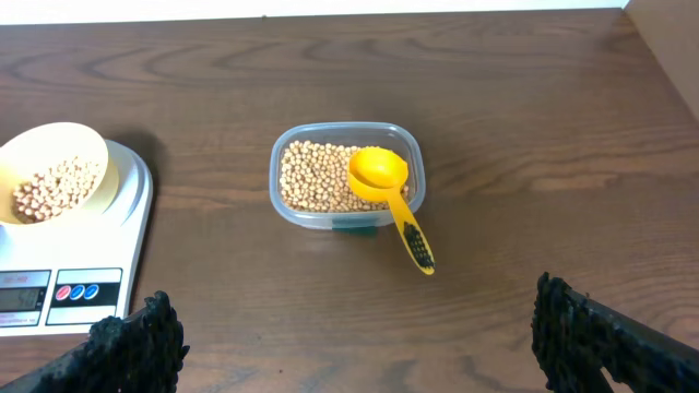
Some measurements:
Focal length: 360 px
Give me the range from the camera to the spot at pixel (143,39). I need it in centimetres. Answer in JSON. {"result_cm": 55.0}
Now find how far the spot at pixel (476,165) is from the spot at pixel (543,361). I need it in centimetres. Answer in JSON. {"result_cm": 39.5}
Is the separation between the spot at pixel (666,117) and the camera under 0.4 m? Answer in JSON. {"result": false}
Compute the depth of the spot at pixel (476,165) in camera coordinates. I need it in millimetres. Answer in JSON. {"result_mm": 455}
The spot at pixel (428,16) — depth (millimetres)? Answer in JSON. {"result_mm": 583}
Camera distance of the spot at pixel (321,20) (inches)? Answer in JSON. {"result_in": 22.6}
